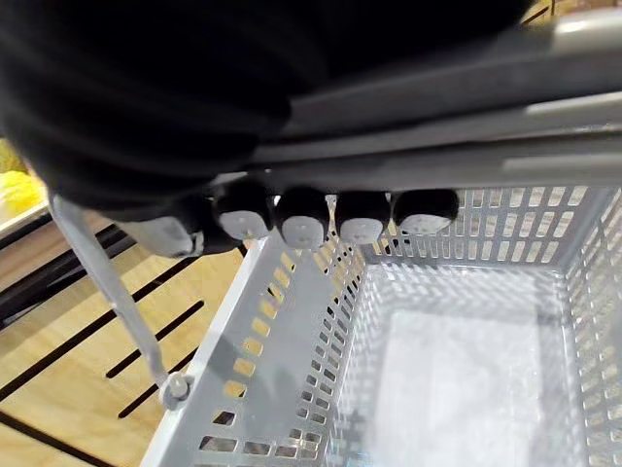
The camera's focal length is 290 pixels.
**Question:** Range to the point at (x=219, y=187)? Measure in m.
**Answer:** The depth is 0.085 meters.

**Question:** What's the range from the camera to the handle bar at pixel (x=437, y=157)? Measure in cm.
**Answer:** I'd say 6.3 centimeters.

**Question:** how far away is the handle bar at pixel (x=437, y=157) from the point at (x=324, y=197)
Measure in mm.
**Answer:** Just about 30 millimeters.

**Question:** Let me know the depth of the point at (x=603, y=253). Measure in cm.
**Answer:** Close to 22.9 centimeters.

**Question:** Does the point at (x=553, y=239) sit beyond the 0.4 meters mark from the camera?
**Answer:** no

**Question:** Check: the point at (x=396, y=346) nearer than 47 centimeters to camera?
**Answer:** yes

